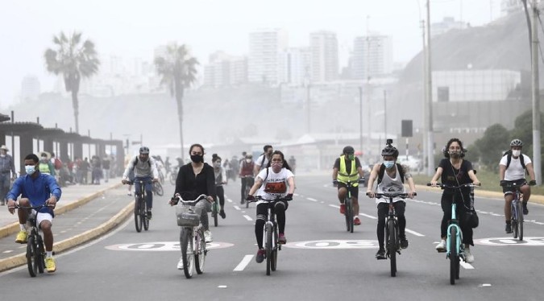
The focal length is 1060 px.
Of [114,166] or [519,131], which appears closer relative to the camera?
[519,131]

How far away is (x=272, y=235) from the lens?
1414cm

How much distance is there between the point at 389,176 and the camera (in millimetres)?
13984

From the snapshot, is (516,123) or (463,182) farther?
(516,123)

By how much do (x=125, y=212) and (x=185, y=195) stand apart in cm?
1590

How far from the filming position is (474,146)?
2864 inches

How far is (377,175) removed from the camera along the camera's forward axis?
14070 millimetres

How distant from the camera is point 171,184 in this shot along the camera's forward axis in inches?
2589

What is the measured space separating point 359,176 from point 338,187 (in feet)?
2.01

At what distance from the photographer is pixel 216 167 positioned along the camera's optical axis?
26.9 m

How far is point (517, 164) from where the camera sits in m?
19.3

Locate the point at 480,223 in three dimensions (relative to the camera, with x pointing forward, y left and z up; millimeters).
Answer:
(24516, -4849, -1694)

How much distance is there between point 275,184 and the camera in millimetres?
14461

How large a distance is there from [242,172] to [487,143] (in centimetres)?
3508

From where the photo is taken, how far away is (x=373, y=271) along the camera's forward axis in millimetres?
14156

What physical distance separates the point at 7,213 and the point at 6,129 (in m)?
5.33

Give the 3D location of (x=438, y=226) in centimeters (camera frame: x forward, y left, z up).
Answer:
(2380, -376, -172)

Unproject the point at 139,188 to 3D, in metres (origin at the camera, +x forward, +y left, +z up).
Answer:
(23.25, 2.93, -0.84)

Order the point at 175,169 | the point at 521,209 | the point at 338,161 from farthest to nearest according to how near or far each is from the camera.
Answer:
the point at 175,169 → the point at 338,161 → the point at 521,209

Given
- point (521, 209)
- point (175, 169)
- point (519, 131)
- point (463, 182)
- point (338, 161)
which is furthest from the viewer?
point (175, 169)

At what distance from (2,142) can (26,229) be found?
1966 centimetres

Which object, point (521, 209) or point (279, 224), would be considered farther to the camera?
point (521, 209)

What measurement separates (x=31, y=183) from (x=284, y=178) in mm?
3484
